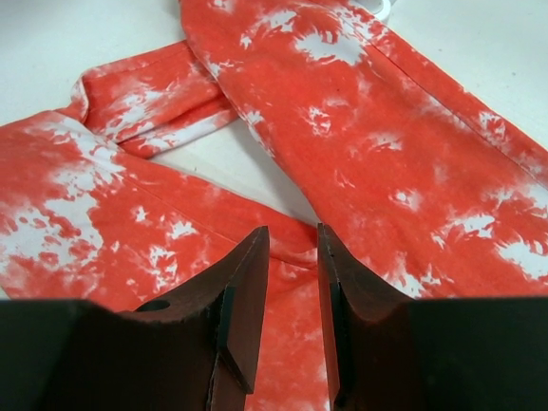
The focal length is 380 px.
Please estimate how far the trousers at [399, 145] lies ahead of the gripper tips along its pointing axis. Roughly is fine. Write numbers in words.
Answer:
Nineteen centimetres
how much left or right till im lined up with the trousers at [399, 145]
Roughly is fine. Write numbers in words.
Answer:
Right by ten centimetres
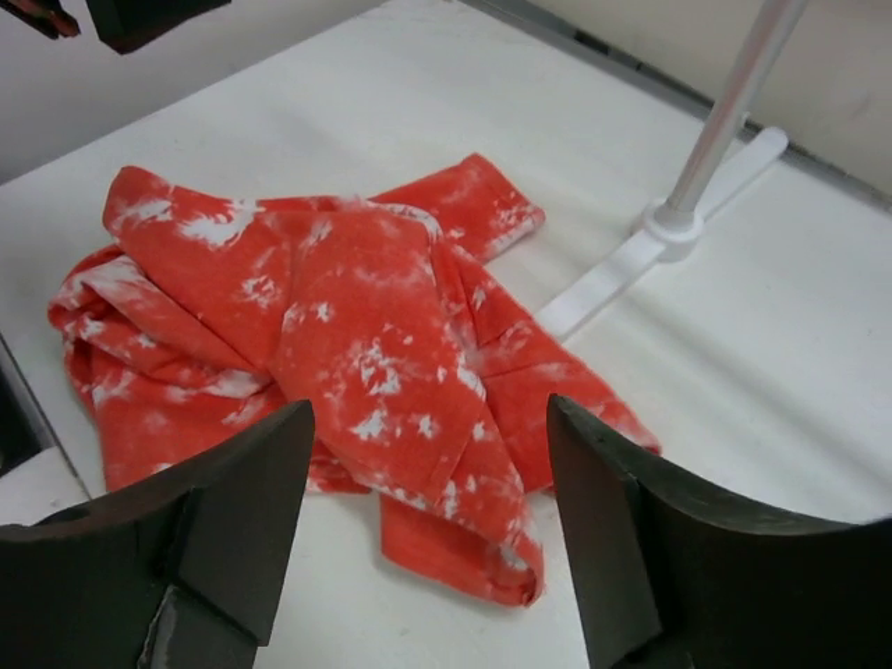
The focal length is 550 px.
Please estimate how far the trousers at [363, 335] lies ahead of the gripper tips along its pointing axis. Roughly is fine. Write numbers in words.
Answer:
Sixteen centimetres
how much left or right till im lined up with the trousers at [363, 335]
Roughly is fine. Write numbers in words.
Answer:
Left by five centimetres
